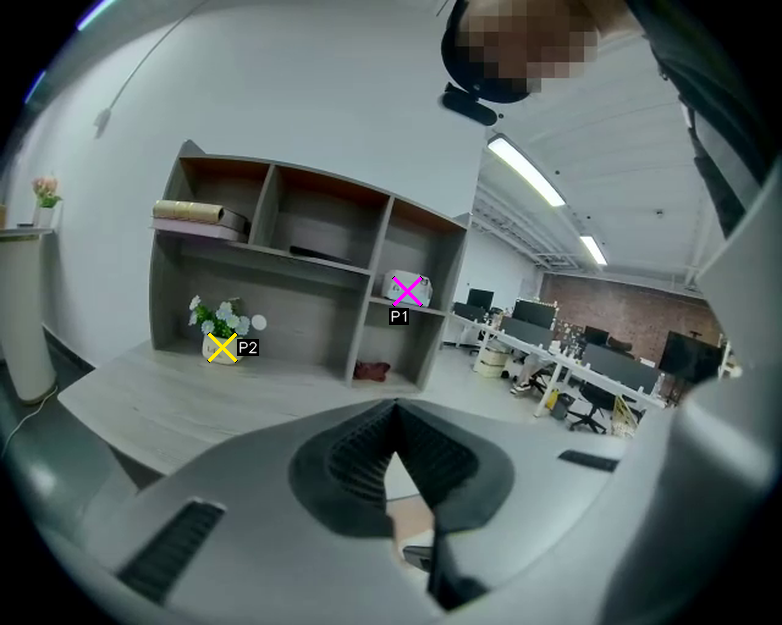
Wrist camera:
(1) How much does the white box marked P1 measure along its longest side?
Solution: 5.8 inches, roughly.
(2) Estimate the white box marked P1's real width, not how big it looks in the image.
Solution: 3.7 inches wide.
